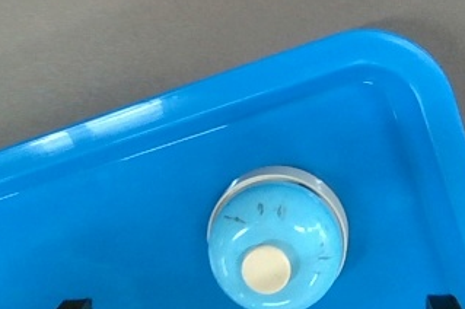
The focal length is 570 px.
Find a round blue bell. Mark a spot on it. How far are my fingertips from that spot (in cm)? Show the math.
Where the fingertips would meet: at (259, 306), depth ≈ 16.4 cm
Round blue bell: at (277, 242), depth ≈ 22.8 cm
Ahead = object depth - fingertip depth = 22.8 - 16.4 = 6.4 cm
Right of the fingertips ≈ 0.3 cm
Down from the fingertips ≈ -0.3 cm
Straight-line distance = √(ahead² + right² + down²) = √(6.4² + 0.3² + (-0.3)²) = 6.4 cm
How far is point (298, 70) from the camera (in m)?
0.224
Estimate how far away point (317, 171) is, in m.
0.261
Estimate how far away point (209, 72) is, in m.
0.262
